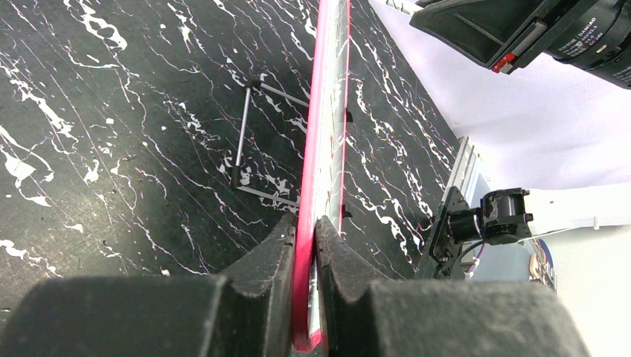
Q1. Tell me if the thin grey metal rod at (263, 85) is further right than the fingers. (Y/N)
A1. N

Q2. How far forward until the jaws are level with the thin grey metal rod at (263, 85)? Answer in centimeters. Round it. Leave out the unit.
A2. 29

